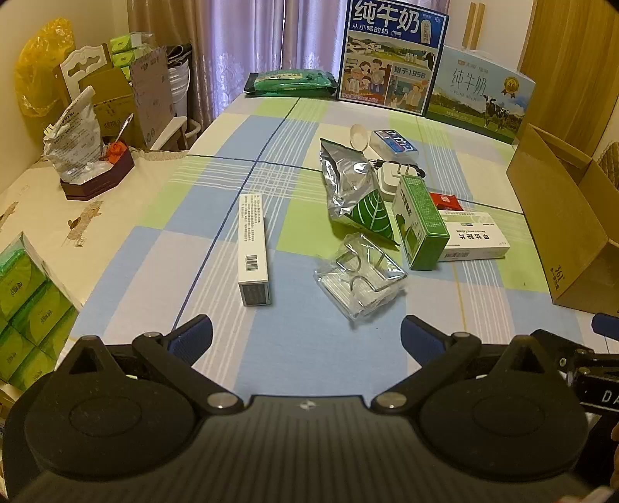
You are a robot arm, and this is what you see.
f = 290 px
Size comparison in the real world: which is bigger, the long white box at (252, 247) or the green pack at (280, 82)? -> The green pack
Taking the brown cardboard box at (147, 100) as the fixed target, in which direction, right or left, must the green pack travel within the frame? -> Left
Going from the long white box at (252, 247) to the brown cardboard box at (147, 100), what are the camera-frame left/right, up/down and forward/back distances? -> 0.608 meters left, then 0.605 meters up, then 0.664 meters forward
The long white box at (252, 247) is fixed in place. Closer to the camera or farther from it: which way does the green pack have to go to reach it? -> Closer
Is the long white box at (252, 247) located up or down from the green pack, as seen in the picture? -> Down
